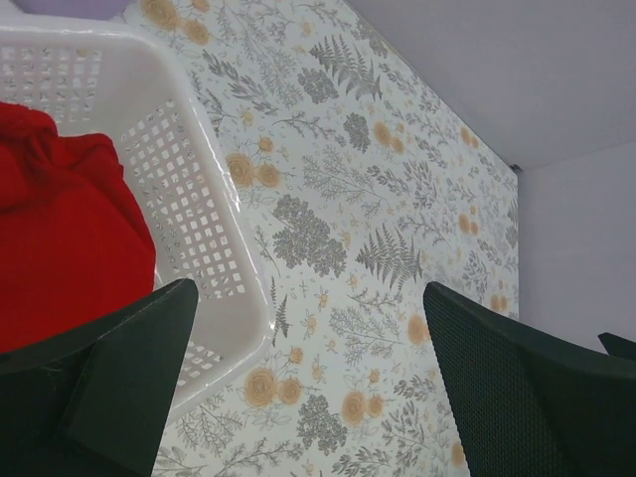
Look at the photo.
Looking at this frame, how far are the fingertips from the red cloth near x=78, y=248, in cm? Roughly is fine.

21

